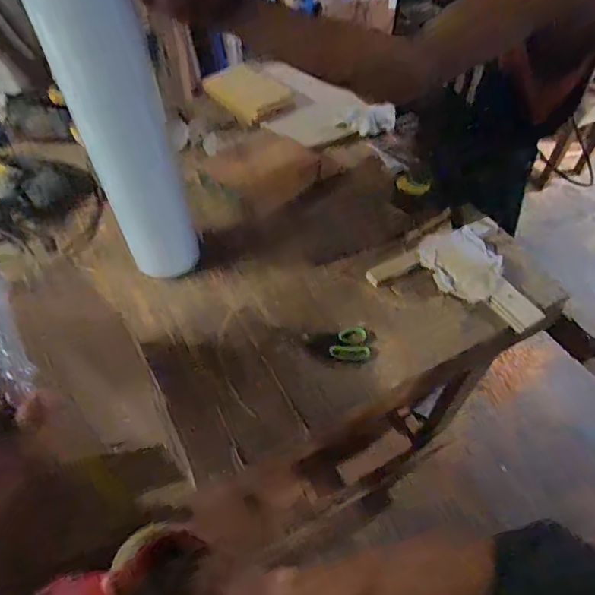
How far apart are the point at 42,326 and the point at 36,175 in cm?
61.5

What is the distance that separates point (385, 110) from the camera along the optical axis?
3.712 ft

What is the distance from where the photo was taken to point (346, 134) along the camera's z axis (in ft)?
3.744

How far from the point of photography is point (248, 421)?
2.161 feet

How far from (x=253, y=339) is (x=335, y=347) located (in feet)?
0.454

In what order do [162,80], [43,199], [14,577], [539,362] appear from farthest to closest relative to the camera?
[162,80] → [43,199] → [539,362] → [14,577]

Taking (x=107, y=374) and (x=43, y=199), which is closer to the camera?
(x=107, y=374)

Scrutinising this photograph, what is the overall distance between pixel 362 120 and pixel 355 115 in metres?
0.019

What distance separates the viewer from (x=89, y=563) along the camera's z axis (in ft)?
1.144

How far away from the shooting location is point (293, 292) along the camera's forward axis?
0.813 meters

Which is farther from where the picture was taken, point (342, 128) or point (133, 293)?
point (342, 128)

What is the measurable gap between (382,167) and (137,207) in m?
0.594

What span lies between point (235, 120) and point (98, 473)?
0.949 metres

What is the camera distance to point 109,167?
0.692 metres

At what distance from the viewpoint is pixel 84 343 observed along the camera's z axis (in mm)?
515

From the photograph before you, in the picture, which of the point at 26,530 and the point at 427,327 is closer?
the point at 26,530

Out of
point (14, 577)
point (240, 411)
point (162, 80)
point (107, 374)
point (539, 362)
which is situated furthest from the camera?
point (162, 80)

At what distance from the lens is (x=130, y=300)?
798 mm

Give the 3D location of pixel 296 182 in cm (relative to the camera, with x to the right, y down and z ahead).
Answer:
(-0.1, -24.2, 100.5)

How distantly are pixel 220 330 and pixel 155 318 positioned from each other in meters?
0.118

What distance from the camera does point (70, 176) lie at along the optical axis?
0.989 metres

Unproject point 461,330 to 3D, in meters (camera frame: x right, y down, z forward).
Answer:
(0.291, 0.063, 0.775)

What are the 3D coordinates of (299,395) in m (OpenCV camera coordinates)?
(0.003, 0.156, 0.679)
